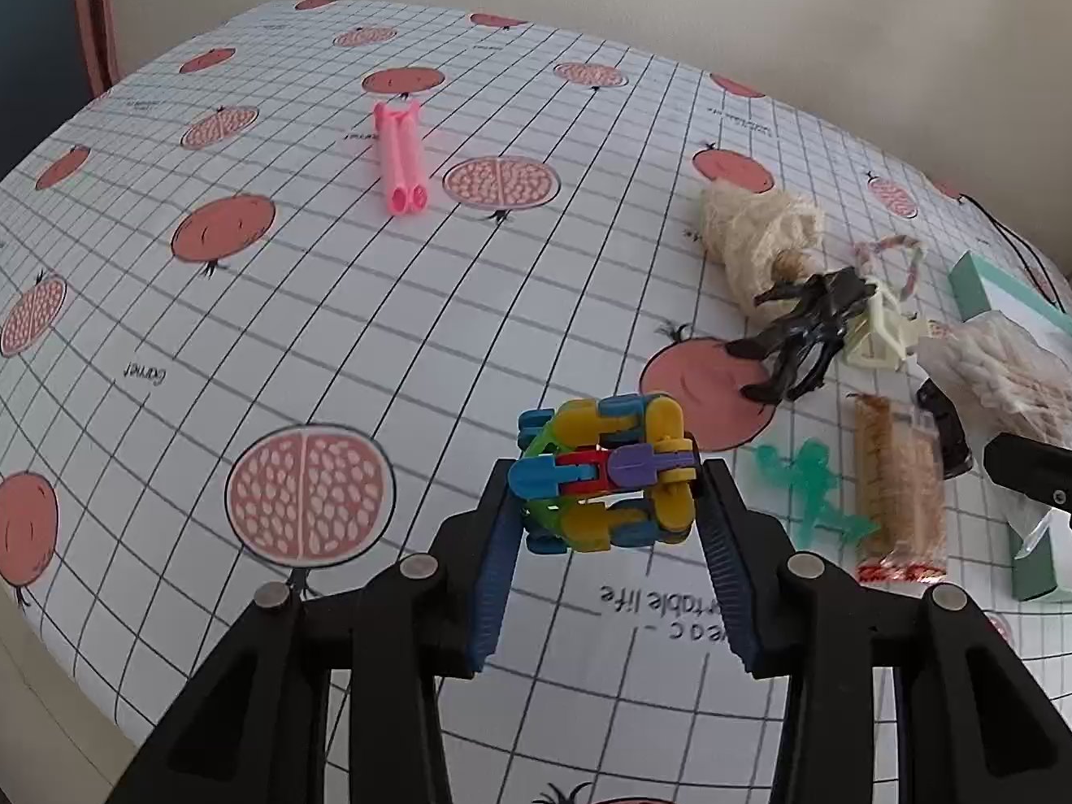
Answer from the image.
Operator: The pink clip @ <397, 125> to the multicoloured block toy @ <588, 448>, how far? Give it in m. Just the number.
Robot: 0.26
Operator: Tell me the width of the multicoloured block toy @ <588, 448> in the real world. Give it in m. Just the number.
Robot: 0.04
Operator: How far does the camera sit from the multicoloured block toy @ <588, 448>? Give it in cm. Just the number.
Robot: 11
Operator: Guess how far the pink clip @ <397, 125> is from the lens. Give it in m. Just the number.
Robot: 0.27
